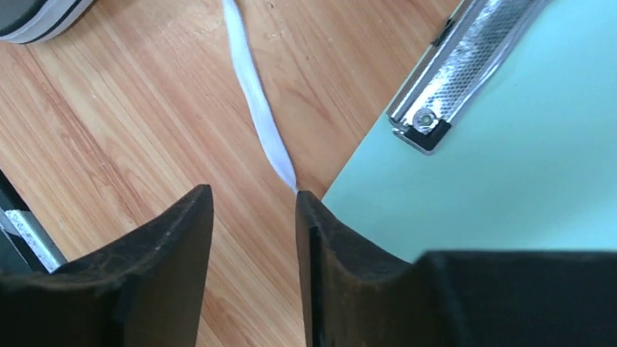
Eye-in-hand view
Which half of the photo could you skip when looking for the part of the mint-green clipboard at pixel <537, 178>, left or right?
=> left
Would you need to subtract from the mint-green clipboard at pixel <537, 178>'s x-coordinate to reach the centre's x?
=> yes
